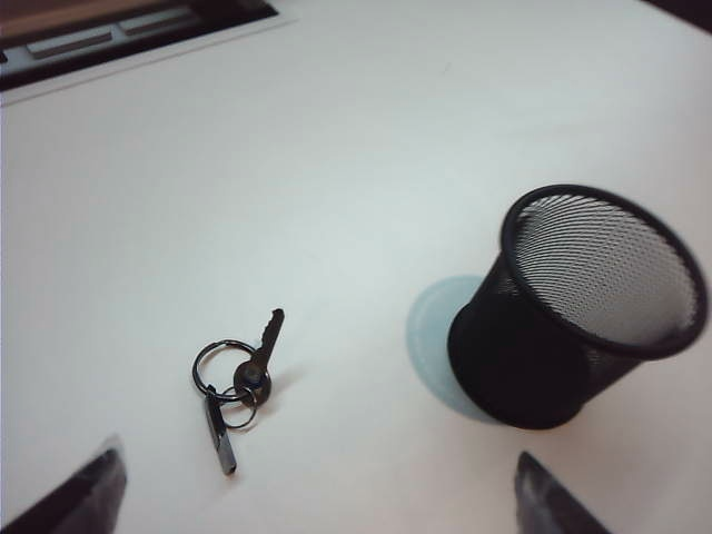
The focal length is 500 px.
Of the black basket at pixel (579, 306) and the keys, which do my fingertips lie closer to?
[A] the black basket
[B] the keys
[B] the keys
